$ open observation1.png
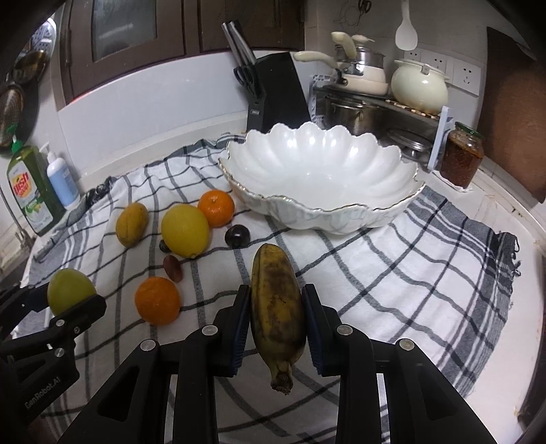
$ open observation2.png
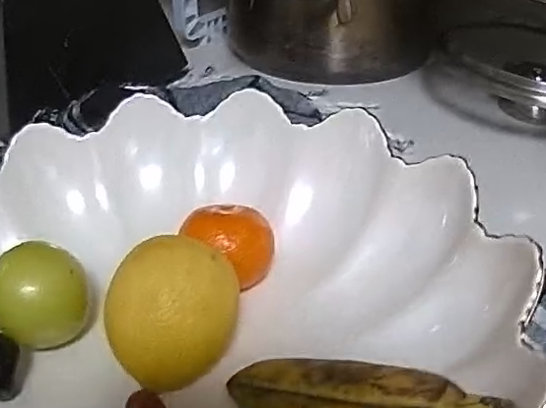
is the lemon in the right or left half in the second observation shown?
left
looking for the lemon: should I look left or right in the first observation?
left
